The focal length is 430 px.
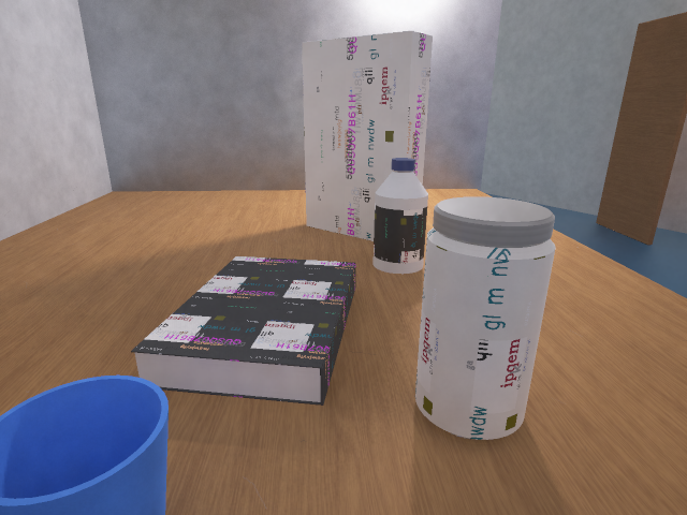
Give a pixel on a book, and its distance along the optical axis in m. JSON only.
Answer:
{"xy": [254, 332], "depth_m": 0.351}

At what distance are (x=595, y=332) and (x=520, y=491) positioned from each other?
9.25 inches

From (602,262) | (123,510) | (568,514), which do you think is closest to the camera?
(123,510)

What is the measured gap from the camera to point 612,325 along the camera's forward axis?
0.432 metres

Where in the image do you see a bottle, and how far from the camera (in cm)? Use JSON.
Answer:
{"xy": [400, 220], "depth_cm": 53.6}

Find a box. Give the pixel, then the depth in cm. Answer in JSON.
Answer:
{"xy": [361, 122], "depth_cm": 64.5}

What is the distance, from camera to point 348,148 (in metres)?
0.672

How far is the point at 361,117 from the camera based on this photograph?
0.643 meters

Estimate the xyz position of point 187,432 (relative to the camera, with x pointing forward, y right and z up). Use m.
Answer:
(0.289, -0.106, -0.119)

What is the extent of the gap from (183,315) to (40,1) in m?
0.798

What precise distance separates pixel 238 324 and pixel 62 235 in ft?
1.727

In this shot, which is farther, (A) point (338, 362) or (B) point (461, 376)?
(A) point (338, 362)

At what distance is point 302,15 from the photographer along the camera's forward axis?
0.964 metres

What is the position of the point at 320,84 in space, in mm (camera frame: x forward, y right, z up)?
(672, -36, 273)

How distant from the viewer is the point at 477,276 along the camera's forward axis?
0.791ft

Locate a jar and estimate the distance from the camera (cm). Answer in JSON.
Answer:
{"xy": [482, 313], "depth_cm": 24.7}

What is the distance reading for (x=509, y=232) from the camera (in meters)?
0.232

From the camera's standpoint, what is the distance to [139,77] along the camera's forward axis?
3.229ft

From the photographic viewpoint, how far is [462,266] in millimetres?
244

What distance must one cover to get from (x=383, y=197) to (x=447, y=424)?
0.317 meters

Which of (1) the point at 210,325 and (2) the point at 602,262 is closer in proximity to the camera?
(1) the point at 210,325
